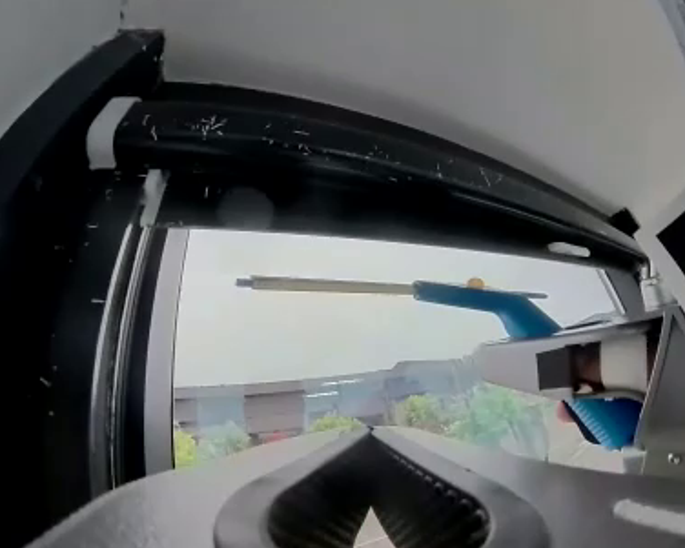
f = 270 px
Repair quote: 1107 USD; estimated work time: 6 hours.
which of the squeegee seen at [483, 297] and the spot at [214, 193] does the camera see from farther away The squeegee seen at [483, 297]
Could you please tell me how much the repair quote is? The repair quote is 1107 USD.
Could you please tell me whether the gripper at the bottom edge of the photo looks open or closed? It looks closed
Measure the straight-line distance from the spot at [388, 55] to the squeegee seen at [483, 297]. ~8.9 inches
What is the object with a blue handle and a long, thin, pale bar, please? A squeegee
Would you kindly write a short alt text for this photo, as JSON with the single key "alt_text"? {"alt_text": "Wrist camera view of a blue-handled squeegee in front of a black-framed window, with greenery beyond."}
